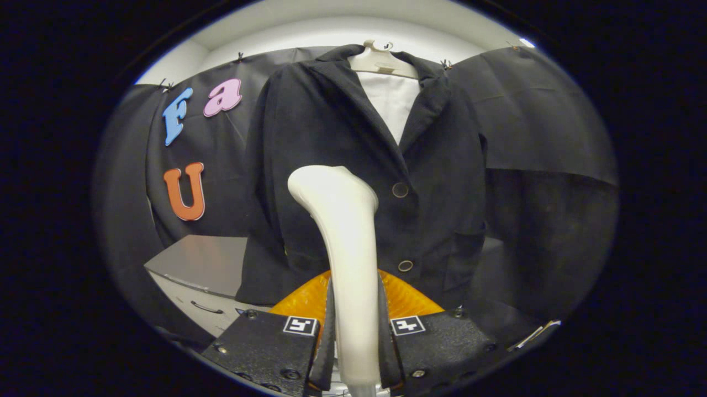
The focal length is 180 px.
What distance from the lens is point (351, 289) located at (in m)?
0.103

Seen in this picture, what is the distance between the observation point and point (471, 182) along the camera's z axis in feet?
0.853

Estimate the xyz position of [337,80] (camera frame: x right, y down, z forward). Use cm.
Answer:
(-3.0, -19.4, 19.3)

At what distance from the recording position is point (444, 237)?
264 millimetres

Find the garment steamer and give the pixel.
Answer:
[344, 243]

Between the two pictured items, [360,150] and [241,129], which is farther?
[241,129]

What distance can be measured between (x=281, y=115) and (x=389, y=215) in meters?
0.224

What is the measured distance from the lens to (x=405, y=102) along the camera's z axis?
0.764ft

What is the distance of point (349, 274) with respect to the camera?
109mm

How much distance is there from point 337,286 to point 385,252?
0.490 feet

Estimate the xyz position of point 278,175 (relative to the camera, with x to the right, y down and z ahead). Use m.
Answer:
(-0.109, -0.039, 0.222)

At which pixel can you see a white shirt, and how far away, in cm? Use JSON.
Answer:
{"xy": [393, 96], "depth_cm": 23.1}

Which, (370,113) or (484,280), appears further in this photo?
(484,280)

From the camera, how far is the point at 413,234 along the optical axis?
24.9 cm

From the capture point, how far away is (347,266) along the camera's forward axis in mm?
112

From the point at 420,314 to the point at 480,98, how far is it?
0.918 metres

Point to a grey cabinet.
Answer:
(204, 270)

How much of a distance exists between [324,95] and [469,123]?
25.6 centimetres

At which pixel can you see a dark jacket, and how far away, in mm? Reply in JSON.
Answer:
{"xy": [332, 144], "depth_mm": 223}

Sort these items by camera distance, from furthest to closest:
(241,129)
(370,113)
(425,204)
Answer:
(241,129) → (425,204) → (370,113)

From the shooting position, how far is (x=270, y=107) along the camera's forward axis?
0.212 m

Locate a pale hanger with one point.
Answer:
(381, 60)
